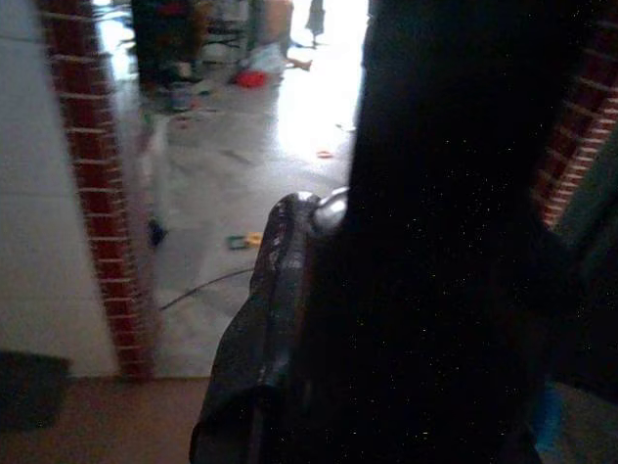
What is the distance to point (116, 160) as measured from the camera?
610 mm

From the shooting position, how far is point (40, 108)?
0.54 meters

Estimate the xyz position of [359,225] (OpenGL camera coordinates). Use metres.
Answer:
(0.007, 0.001, -0.053)

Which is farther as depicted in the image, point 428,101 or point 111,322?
point 111,322

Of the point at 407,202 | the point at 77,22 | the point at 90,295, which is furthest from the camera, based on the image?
the point at 90,295

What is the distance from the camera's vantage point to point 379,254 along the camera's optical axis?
53mm

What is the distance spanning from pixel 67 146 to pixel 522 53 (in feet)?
2.13

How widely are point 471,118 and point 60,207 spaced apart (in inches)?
28.31

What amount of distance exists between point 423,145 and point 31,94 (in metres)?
0.62

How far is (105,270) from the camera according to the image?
73.7cm

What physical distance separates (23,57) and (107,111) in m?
0.11

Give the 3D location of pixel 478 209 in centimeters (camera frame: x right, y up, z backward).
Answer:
(2.2, 0.3, -5.1)

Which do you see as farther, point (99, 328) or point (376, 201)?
point (99, 328)

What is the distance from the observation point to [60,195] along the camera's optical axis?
0.63 metres

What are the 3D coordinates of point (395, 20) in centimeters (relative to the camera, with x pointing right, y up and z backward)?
(1.5, 3.6, -6.7)

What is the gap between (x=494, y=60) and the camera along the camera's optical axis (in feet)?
0.22

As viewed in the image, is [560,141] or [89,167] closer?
[89,167]

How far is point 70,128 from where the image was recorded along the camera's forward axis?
1.850ft

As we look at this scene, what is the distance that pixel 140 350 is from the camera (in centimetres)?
88.8

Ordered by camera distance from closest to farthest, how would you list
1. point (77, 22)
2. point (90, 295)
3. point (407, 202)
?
point (407, 202), point (77, 22), point (90, 295)

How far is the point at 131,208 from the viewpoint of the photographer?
0.70m
